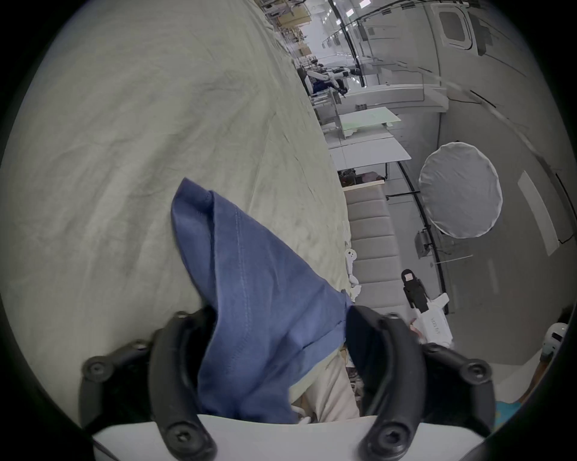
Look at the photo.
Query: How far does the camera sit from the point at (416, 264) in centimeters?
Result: 518.8 centimeters.
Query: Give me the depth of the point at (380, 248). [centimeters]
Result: 106.5 centimeters.
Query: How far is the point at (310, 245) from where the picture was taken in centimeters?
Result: 27.0 centimeters.
